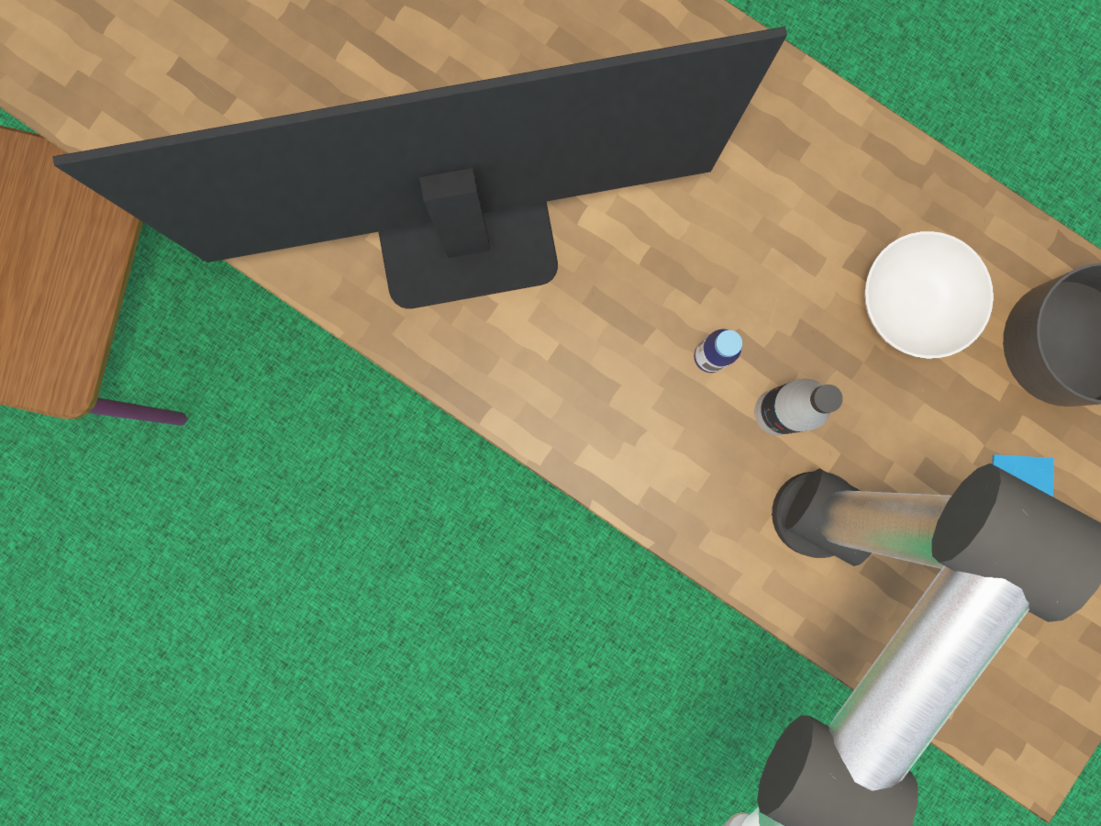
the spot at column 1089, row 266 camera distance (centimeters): 121.4
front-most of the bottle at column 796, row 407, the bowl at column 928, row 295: bottle
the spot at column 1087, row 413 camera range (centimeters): 129.9
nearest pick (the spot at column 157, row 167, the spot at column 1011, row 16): spot at column 157, row 167
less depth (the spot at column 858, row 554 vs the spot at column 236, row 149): spot at column 236, row 149
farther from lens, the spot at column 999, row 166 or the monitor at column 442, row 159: spot at column 999, row 166
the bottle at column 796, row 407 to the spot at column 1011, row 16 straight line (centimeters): 148.1
